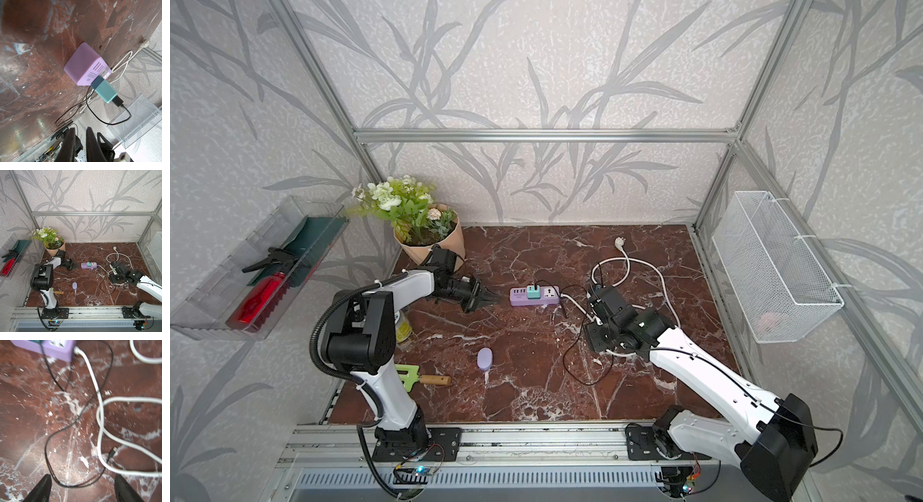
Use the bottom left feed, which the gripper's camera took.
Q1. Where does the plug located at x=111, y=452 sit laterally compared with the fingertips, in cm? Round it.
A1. Right 7 cm

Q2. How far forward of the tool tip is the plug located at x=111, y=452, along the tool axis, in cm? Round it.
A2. 11 cm

